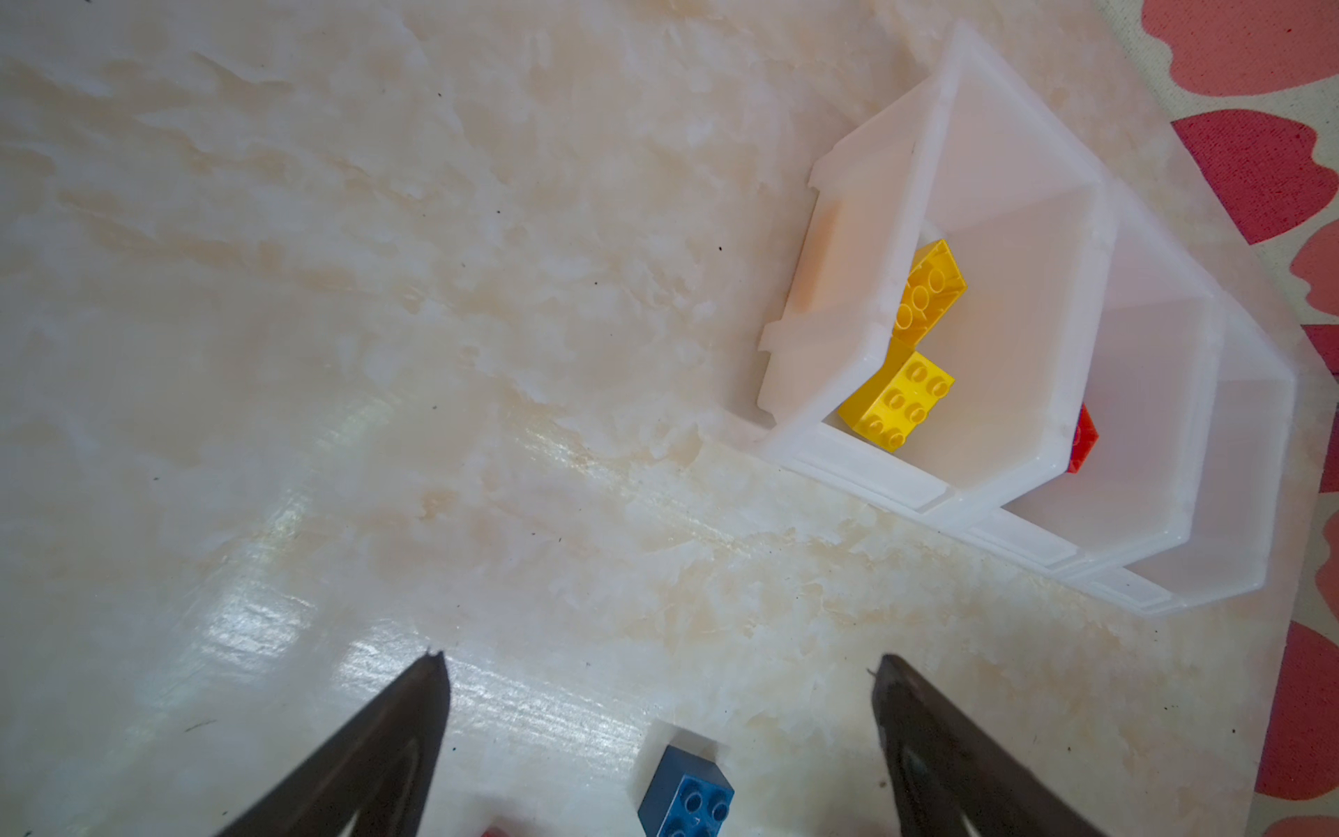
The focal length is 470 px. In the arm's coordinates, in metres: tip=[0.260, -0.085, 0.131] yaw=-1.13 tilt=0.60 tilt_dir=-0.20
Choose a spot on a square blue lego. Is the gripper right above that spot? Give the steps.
Square blue lego: at (685, 803)
Spot straight below the gripper: (551, 533)
Offset right in the image ≈ 0.056 m
Offset up in the image ≈ -0.114 m
Image right, in the arm's axes = (cos(yaw), sin(yaw)) = (cos(-1.13), sin(-1.13)) = (0.427, -0.904)
Image up, in the arm's axes = (-sin(yaw), cos(yaw)) = (0.904, 0.427)
Move = offset right * image right + offset up * image up = 0.056 * (0.427, -0.904) + (-0.114) * (0.904, 0.427) = (-0.079, -0.099) m
Target = tip + move = (0.260, -0.085) + (-0.079, -0.099) = (0.181, -0.184) m
Length of the move = sqrt((-0.079)^2 + (-0.099)^2) = 0.127 m
Lined up (within 0.02 m)? 0.127 >= 0.02, so no
